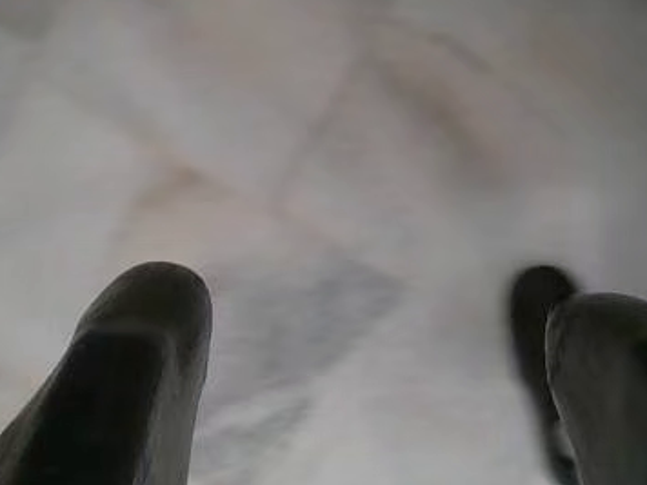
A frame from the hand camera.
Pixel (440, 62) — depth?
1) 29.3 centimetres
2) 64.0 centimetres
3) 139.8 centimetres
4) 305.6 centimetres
2)
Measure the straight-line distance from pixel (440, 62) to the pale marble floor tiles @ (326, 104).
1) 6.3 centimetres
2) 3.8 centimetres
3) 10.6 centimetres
3)
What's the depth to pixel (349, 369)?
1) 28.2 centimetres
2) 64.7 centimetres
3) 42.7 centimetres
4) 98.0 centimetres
2)
